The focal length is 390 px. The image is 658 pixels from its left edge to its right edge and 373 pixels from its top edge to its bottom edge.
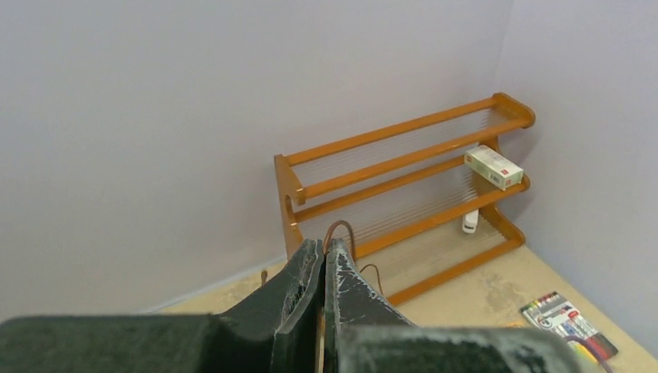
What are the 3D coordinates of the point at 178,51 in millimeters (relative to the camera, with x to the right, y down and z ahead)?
(-196, -176, 511)

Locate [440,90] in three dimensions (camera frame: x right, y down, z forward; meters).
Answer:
(0.224, -0.193, 0.772)

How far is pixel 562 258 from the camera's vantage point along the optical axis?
0.837 meters

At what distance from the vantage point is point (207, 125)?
593 mm

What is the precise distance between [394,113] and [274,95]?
0.257 meters

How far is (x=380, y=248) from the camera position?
2.228 feet

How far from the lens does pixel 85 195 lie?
22.71 inches

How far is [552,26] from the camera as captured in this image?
698mm

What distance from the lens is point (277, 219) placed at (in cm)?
78.4

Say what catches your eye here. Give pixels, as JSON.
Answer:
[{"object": "brown cable", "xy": [330, 233]}]

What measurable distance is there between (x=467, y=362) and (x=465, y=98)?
2.839ft

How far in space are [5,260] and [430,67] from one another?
2.470ft

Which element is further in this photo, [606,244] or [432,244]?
[432,244]

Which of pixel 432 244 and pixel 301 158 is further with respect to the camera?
pixel 432 244

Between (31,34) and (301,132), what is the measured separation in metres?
0.378

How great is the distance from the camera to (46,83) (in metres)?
0.471

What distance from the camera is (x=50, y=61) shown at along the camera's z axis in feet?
1.506
